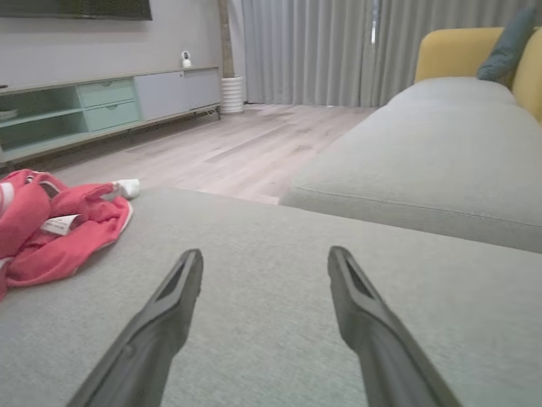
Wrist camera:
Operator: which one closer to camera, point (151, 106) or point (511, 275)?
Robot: point (511, 275)
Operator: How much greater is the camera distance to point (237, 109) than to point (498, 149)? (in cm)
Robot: around 285.8 centimetres
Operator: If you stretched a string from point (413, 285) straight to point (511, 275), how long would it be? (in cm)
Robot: around 9.4 centimetres
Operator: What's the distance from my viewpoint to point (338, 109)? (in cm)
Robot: around 347.5 centimetres
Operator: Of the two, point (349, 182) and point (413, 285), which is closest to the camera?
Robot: point (413, 285)
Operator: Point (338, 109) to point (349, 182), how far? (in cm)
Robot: around 310.2 centimetres
